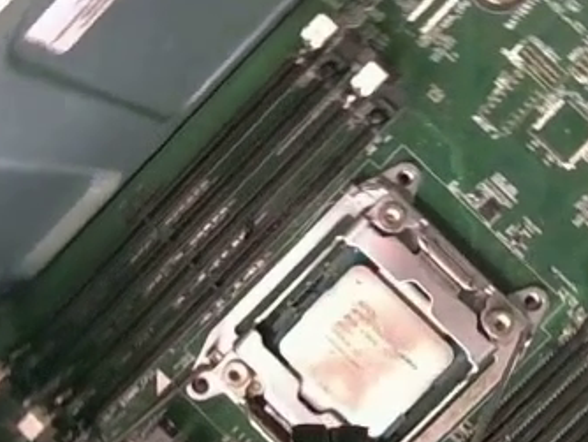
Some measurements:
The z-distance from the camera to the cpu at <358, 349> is 0.218m.
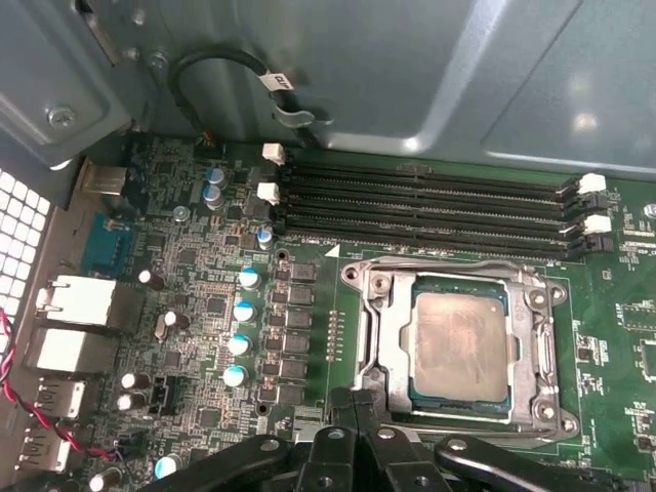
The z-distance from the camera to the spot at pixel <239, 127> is 0.194m.
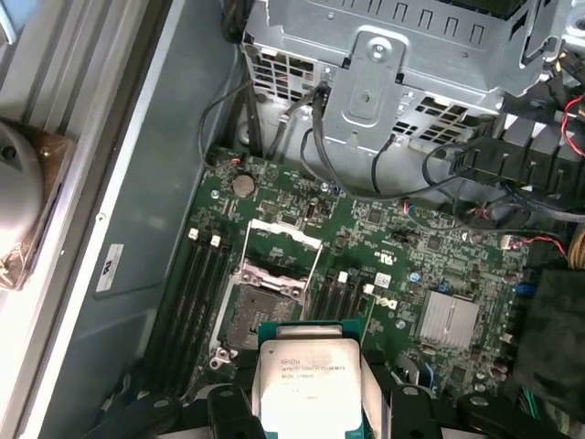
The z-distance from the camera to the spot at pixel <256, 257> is 0.330m.
